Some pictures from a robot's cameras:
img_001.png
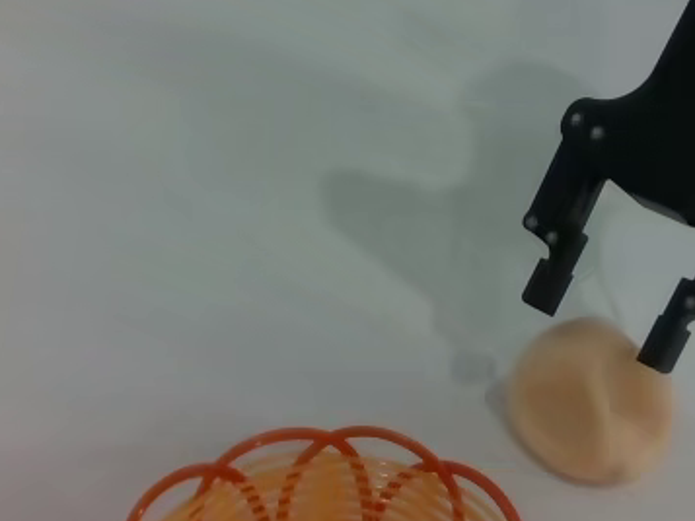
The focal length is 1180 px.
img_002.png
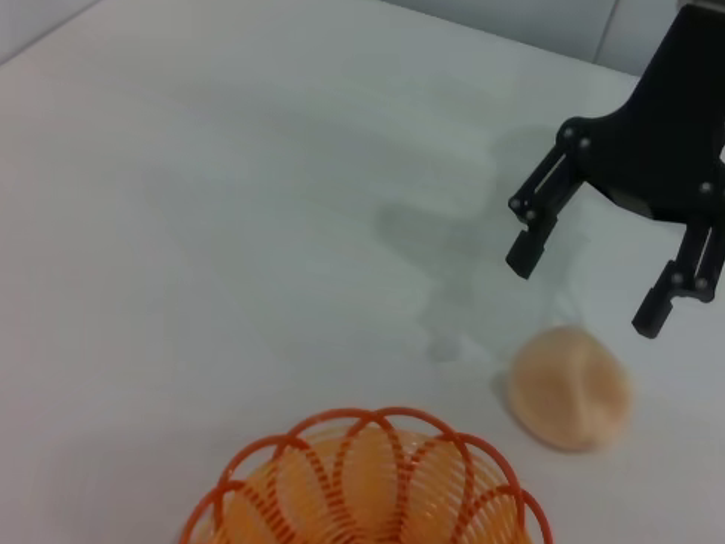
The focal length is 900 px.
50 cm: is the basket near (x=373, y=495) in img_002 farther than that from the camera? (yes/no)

No

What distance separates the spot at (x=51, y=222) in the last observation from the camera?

Around 49.4 cm.

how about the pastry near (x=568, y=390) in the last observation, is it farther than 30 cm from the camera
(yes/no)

Yes

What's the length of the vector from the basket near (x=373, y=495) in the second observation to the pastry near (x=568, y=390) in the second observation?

I get 11.8 cm.

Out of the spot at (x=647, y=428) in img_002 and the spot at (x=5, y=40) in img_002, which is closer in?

It's the spot at (x=647, y=428) in img_002.

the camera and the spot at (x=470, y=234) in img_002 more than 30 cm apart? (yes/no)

Yes

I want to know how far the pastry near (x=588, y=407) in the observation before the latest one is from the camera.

44.2 cm, roughly.

